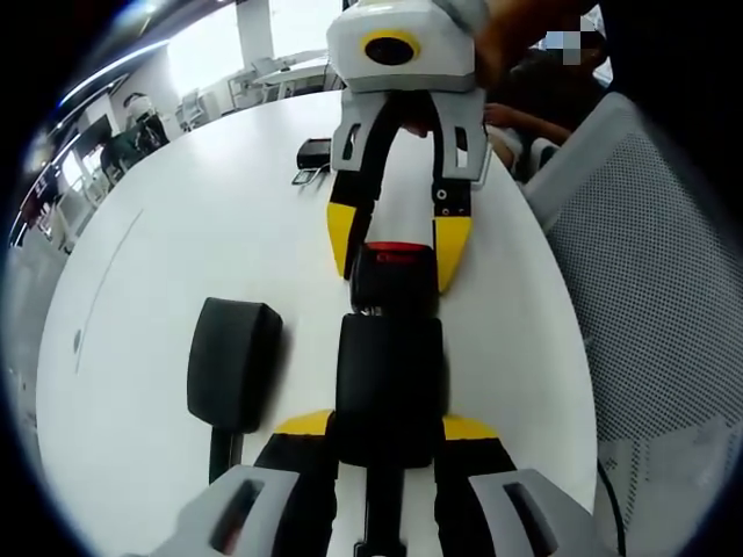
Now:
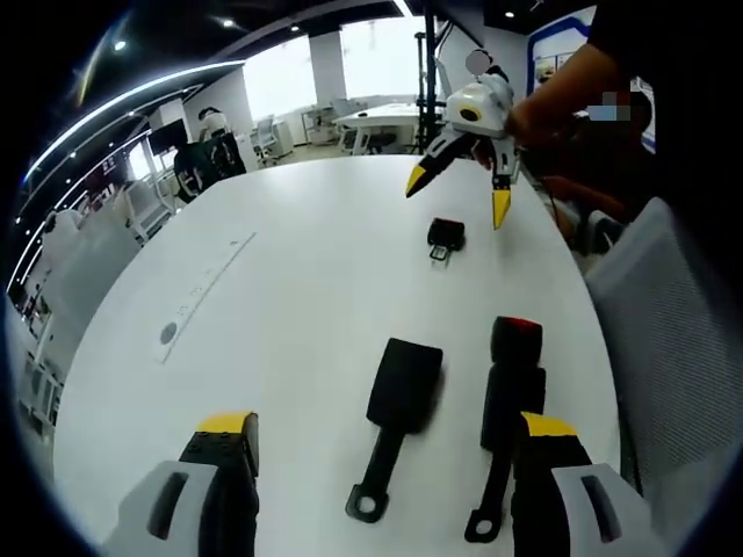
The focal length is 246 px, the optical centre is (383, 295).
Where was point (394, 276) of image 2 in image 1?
[251, 216]
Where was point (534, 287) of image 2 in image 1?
hidden
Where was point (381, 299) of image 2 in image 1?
[231, 247]
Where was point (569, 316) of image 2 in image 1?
[503, 236]
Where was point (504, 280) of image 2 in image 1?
[399, 196]
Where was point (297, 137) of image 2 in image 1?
[225, 105]
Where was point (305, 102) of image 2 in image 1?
[232, 69]
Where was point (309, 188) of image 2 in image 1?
[201, 147]
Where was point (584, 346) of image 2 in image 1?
[531, 278]
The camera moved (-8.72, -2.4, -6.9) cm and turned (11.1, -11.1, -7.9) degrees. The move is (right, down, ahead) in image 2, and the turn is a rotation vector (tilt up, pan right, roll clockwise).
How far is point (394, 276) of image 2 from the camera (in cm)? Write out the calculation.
Match in image 1: (251, 216)
Lens distortion: too large to triangulate
Depth by eye ≈ 30.1 cm
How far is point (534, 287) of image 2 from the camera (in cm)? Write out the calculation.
Match in image 1: hidden, so can't triangulate
Depth by eye ≈ 27.3 cm
